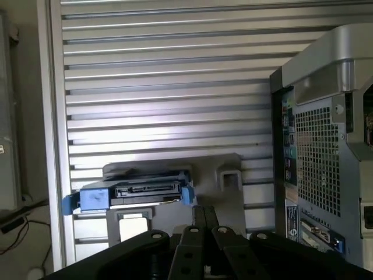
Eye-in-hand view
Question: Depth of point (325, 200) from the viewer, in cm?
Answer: approximately 24.5 centimetres

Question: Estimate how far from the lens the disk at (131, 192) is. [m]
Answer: approximately 0.209 metres

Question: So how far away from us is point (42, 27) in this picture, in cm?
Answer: approximately 36.0 centimetres

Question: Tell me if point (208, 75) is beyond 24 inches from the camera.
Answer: no

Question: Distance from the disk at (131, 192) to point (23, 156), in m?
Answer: approximately 1.245 metres

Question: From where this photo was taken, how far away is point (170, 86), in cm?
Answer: approximately 36.1 centimetres

